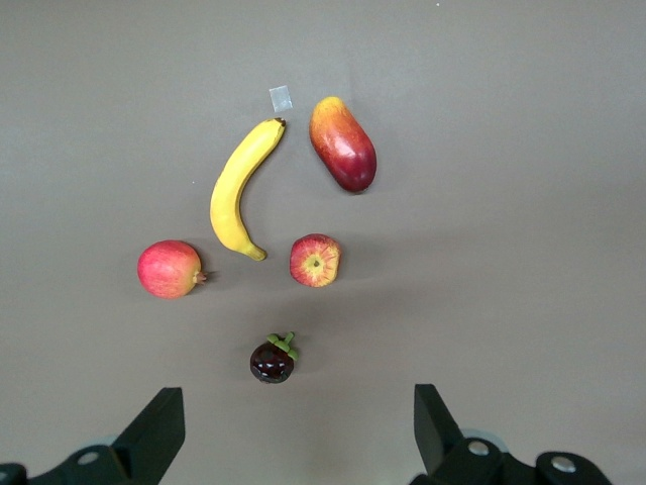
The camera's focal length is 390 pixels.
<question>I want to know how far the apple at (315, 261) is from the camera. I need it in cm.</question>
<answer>49.2 centimetres</answer>
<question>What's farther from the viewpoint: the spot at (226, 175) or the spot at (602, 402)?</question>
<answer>the spot at (602, 402)</answer>
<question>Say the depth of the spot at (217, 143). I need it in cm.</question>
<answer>52.3 centimetres</answer>
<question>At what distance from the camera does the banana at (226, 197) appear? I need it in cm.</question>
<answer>49.8 centimetres</answer>
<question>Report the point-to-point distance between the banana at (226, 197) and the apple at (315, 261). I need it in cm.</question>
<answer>13.9 centimetres</answer>
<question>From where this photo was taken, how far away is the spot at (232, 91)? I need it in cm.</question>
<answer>50.9 centimetres</answer>
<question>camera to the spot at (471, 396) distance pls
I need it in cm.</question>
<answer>59.8 centimetres</answer>
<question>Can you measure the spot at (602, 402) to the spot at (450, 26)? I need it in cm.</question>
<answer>59.3 centimetres</answer>
